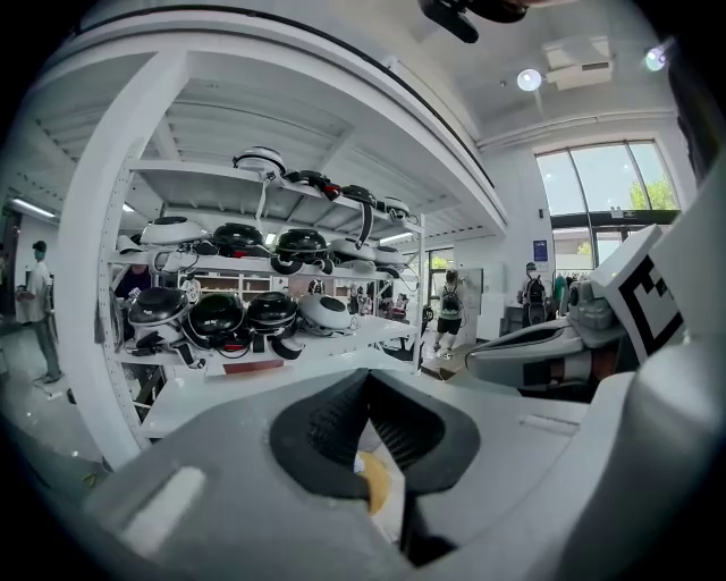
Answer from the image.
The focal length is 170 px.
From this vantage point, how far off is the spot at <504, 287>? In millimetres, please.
3020 millimetres.
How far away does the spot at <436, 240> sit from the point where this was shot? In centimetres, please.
444.6 centimetres.
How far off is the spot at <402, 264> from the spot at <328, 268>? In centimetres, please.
63.3 centimetres.
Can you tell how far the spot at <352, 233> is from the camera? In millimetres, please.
1551 millimetres.
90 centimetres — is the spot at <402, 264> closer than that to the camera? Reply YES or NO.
NO.
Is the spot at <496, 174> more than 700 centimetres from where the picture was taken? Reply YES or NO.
NO.
